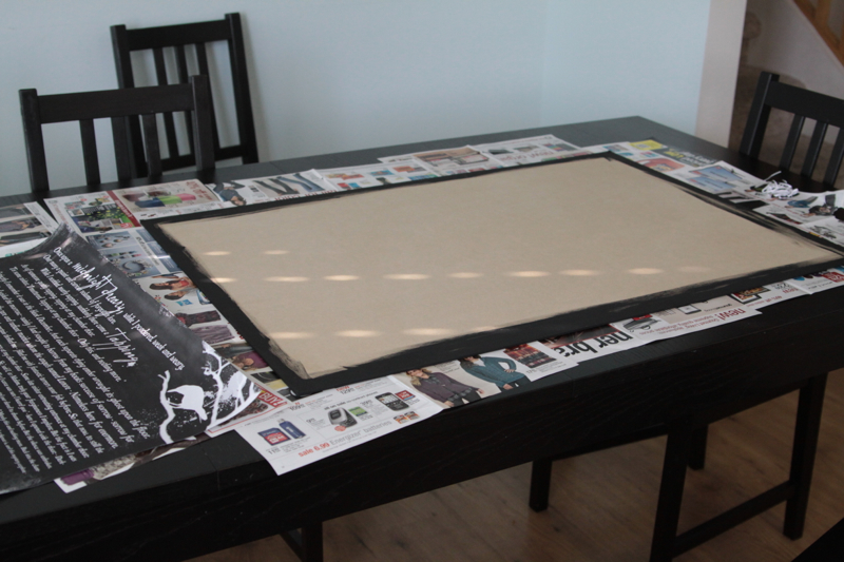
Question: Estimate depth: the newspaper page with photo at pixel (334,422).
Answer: 1.64 m

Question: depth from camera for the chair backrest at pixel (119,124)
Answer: 2.38 m

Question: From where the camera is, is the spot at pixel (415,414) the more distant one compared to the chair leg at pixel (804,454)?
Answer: Nope

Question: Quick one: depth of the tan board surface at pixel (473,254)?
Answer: 2.04 m

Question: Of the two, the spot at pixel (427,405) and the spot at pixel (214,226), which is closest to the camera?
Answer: The spot at pixel (427,405)

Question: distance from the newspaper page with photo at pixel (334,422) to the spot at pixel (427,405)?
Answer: 0.13 m

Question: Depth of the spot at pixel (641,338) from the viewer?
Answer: 1.82 m

